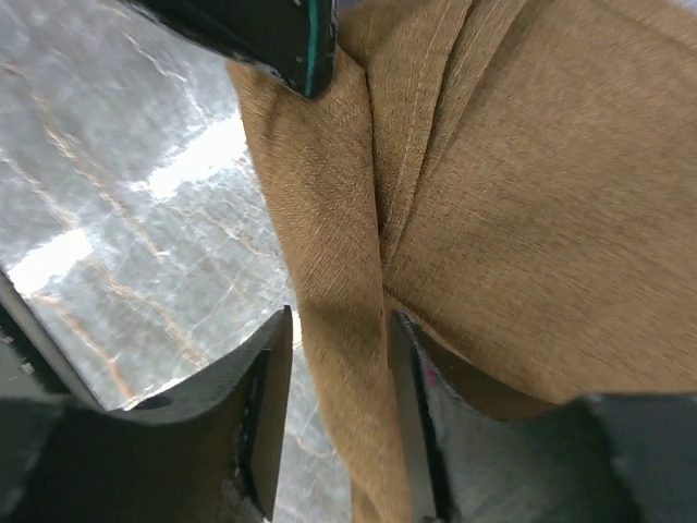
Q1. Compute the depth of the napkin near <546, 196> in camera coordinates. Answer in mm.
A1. 173 millimeters.

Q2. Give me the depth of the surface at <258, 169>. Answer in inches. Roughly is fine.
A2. 7 inches.

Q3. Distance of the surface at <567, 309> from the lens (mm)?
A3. 183 millimeters.

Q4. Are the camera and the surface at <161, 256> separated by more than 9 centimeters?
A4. Yes.

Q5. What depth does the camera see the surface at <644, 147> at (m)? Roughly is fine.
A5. 0.17 meters.

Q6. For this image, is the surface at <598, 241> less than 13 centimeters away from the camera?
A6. No.

